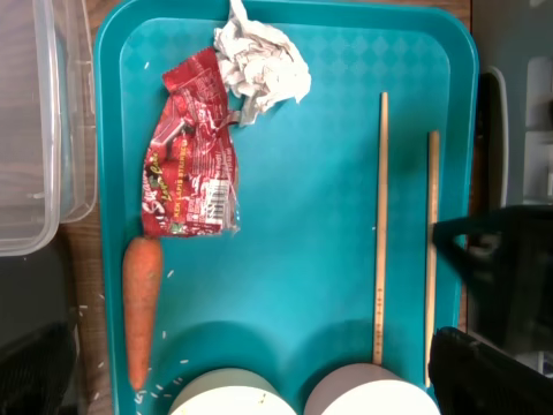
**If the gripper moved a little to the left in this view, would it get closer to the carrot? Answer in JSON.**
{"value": "yes"}

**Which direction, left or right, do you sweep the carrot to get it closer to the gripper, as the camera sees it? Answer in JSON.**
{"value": "right"}

